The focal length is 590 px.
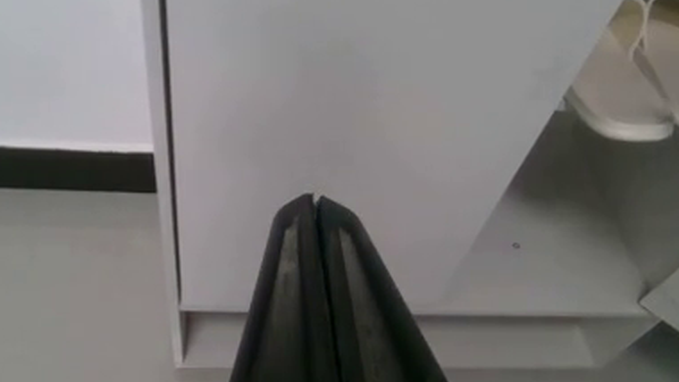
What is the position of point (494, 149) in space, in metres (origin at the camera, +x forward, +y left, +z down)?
(0.448, -0.111, -0.030)

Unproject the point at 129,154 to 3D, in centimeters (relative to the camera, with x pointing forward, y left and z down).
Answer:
(75.4, 28.1, -5.0)

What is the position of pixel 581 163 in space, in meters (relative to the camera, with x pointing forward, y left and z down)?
(0.797, -0.308, -0.034)

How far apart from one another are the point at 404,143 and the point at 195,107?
152 mm

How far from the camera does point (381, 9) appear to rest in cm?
35.3

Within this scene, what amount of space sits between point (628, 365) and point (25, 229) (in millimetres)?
819

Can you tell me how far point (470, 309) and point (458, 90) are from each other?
0.304m

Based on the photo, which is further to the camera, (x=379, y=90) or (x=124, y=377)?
(x=124, y=377)

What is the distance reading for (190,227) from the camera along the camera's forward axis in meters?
0.465

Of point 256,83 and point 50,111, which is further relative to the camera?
point 50,111

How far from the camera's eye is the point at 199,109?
1.253ft

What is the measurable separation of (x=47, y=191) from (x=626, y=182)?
2.456 ft

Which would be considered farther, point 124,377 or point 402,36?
point 124,377

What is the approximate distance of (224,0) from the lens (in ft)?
1.091

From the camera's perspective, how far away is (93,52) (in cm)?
65.5

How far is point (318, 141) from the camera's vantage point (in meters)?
0.419

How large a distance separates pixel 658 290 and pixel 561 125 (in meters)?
0.259

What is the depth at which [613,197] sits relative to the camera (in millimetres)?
761

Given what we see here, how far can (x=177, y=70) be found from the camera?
358 millimetres

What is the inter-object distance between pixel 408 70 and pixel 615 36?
0.278 metres

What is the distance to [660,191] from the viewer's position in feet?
2.249
